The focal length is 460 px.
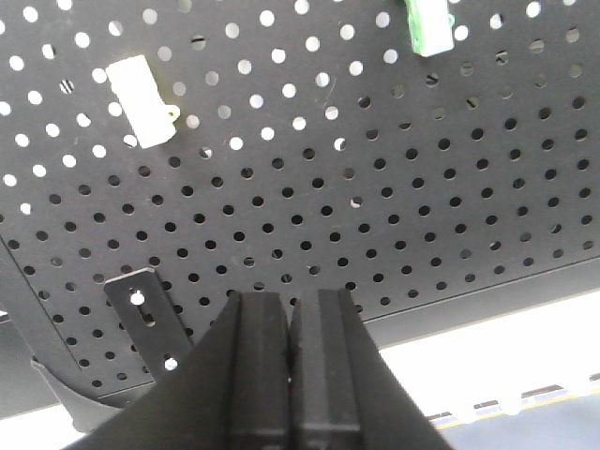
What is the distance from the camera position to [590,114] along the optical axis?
219 millimetres

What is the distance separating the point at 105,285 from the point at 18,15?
0.133m

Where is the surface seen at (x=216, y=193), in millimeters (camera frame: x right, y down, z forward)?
(-37, -5, 227)

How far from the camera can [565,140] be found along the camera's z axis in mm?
223

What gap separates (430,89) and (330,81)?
46mm

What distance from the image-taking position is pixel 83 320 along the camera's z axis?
9.97 inches

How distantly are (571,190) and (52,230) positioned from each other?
10.29 inches

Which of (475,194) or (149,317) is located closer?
(475,194)

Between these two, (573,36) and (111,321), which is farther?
(111,321)

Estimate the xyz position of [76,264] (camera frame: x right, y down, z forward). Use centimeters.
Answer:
(-11.1, 3.1, 24.1)

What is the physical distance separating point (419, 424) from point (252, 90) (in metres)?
0.170

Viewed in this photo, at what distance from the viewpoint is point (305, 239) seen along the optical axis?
238 millimetres

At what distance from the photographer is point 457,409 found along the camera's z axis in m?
0.251

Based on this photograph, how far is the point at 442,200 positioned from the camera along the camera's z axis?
0.763 feet

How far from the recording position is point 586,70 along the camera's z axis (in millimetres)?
211

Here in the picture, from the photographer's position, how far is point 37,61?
203mm

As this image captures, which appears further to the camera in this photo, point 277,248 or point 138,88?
point 277,248

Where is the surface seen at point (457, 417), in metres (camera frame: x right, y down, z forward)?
(0.097, 0.125, 0.272)

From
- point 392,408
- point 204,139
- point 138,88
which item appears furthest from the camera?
point 204,139

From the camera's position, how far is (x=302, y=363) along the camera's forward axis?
8.1 cm

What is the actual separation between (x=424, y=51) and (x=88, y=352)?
0.235 metres

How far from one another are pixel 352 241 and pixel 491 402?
0.115m

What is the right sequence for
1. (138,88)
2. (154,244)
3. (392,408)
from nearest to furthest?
(392,408) < (138,88) < (154,244)
